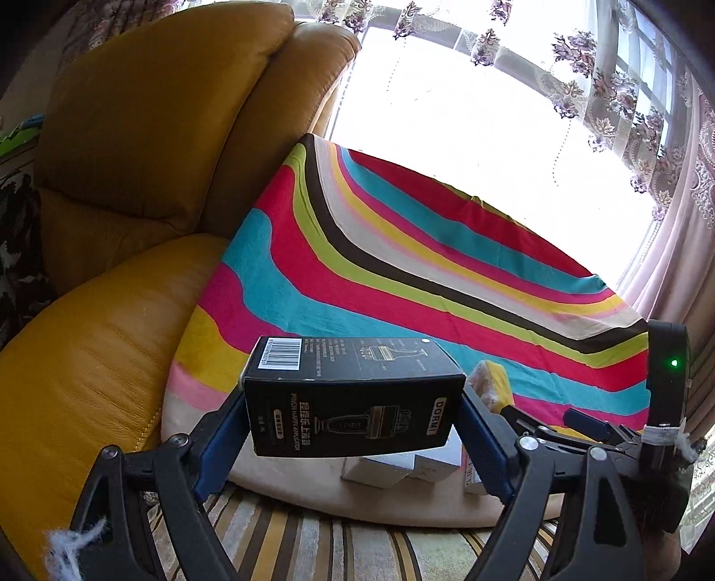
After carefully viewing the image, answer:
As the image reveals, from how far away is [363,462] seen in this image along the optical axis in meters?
0.145

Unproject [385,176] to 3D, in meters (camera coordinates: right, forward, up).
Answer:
(0.074, 0.561, 0.295)

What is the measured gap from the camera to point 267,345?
111 mm

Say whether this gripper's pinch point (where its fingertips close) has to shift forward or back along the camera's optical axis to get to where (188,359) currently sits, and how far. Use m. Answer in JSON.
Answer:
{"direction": "forward", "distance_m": 0.053}

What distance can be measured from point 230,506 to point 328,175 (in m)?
0.436

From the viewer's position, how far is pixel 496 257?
1.950ft

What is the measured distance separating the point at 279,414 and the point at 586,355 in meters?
0.666

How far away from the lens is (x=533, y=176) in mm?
530

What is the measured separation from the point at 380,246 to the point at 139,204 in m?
0.403

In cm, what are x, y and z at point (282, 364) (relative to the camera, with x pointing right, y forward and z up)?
(-2.6, 9.7, -2.0)

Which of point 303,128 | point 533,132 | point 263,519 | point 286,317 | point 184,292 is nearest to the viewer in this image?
point 263,519

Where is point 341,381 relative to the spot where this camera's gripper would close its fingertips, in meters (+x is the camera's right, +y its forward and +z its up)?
(-0.004, -0.040, 0.011)

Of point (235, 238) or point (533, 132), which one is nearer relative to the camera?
point (235, 238)

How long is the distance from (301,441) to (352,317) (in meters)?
0.224

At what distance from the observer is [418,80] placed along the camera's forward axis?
1.514ft

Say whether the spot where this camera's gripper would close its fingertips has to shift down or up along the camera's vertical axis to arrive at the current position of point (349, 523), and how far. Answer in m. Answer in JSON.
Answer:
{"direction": "down", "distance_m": 0.115}

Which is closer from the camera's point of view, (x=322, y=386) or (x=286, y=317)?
(x=322, y=386)

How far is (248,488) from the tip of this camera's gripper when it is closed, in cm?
11.2

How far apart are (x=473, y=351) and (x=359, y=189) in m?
0.382

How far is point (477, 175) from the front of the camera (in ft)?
1.918

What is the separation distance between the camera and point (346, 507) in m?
0.152

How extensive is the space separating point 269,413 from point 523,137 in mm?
756

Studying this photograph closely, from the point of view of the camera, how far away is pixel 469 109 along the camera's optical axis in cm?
48.4

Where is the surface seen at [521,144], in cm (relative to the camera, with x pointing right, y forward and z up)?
(41.9, 49.7, 40.8)

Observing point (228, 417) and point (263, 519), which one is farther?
point (263, 519)

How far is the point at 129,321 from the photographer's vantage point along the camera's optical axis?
17.8 centimetres

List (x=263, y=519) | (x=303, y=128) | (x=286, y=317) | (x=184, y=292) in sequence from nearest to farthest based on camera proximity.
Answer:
(x=263, y=519), (x=184, y=292), (x=286, y=317), (x=303, y=128)
